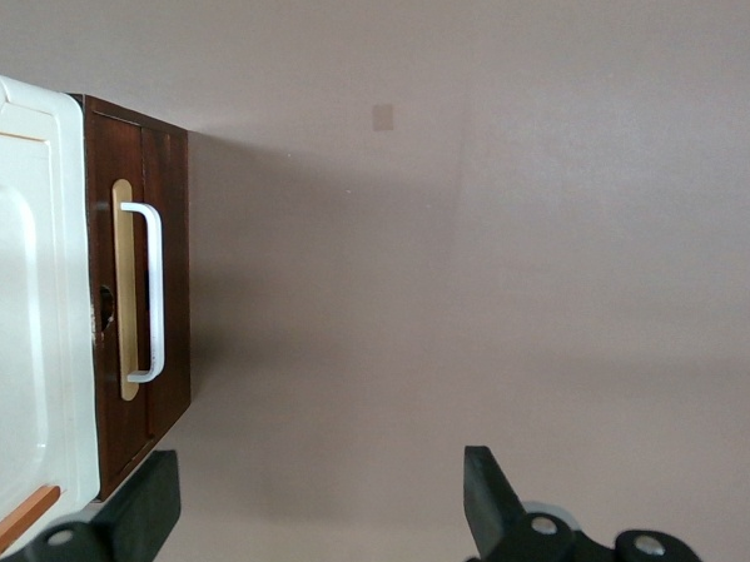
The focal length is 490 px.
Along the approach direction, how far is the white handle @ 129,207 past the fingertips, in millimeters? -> 287 millimeters or so.
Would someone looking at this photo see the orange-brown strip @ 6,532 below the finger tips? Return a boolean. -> True.
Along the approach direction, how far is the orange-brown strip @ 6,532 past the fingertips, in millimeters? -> 131 millimeters or so.
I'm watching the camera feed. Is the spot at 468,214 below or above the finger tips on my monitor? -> The spot at 468,214 appears above the finger tips in the image.
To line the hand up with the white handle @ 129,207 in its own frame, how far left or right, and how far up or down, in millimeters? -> Shift 188 millimeters to the left and 69 millimeters up.
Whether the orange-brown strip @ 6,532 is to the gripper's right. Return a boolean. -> False
